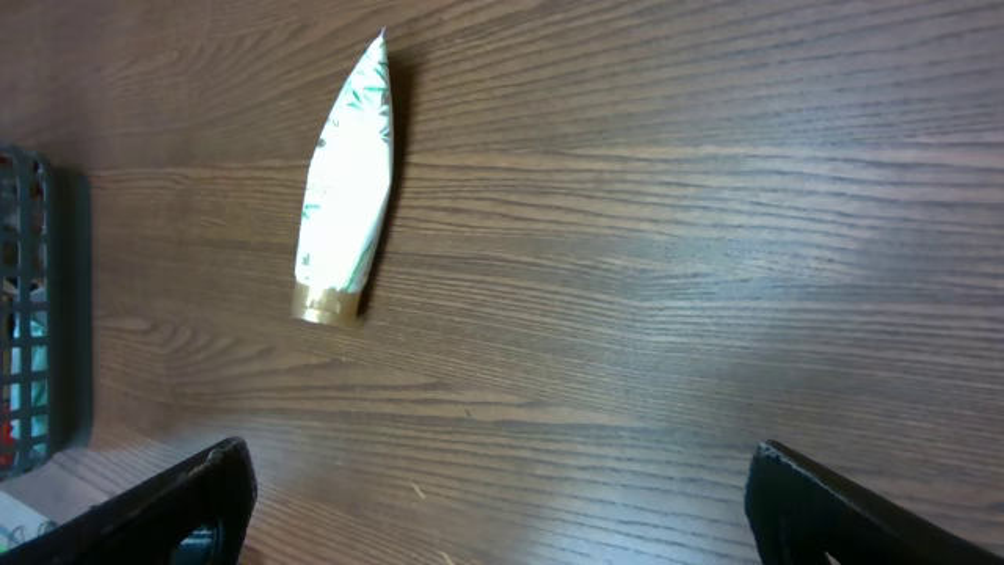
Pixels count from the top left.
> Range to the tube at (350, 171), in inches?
14.2
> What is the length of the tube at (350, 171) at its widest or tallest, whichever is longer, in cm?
20.4
